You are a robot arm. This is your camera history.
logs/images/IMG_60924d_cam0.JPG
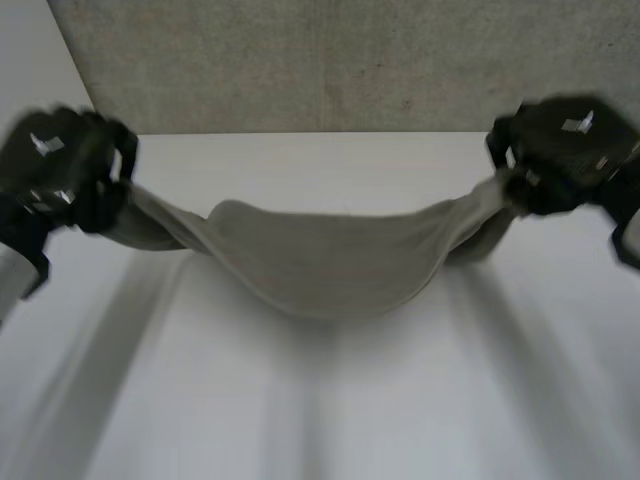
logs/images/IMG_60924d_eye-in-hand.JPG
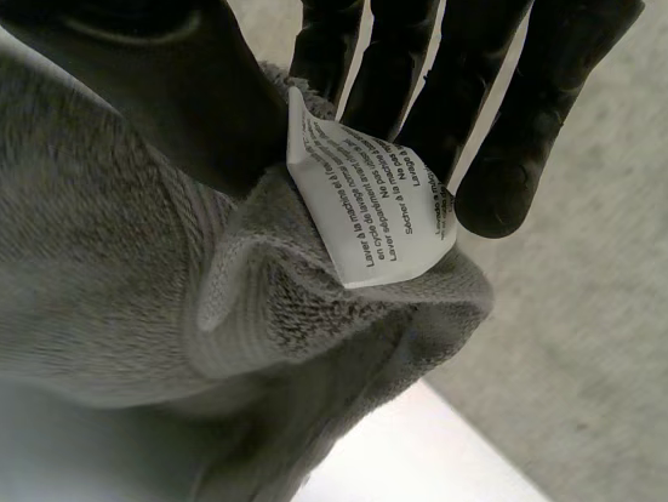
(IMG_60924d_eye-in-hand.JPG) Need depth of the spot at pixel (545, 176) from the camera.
roughly 25.3 inches
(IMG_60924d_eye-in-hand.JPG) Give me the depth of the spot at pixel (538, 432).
roughly 25.7 inches
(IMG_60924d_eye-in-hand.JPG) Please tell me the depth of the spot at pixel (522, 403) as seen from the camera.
roughly 26.1 inches
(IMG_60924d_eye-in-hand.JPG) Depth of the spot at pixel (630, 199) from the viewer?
roughly 23.4 inches
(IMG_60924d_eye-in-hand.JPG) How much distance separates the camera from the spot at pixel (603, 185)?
roughly 23.9 inches
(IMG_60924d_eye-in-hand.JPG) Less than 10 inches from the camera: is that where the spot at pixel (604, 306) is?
no
